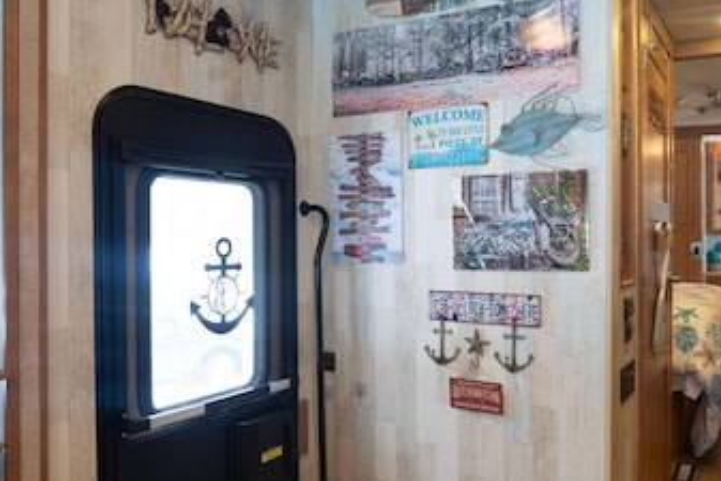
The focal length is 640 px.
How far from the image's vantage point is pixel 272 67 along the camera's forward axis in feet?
8.34

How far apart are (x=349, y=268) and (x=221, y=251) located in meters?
0.53

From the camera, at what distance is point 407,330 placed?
2.49 metres

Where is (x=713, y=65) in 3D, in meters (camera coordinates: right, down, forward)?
(2.15, -1.08, 3.60)

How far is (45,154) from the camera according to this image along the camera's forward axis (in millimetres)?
1829

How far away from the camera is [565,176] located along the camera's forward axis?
209cm

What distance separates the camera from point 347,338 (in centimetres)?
266

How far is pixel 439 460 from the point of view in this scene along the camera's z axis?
2.41m

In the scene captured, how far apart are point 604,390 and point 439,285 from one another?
0.71m

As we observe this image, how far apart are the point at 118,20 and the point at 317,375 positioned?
4.88ft

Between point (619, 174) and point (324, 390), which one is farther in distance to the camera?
point (324, 390)

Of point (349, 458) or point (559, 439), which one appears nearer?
point (559, 439)

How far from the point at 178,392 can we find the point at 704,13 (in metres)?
2.76

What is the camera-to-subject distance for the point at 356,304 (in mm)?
2633

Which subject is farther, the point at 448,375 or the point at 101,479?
the point at 448,375

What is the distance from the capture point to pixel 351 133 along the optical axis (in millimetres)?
2610

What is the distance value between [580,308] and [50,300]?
5.17 feet

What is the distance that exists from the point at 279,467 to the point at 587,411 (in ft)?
3.86

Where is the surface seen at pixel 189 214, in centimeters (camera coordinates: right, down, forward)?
(-55, -8, 225)

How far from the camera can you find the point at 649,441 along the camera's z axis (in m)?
2.57

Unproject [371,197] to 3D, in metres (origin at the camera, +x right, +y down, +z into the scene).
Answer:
(0.06, -0.17, 2.57)
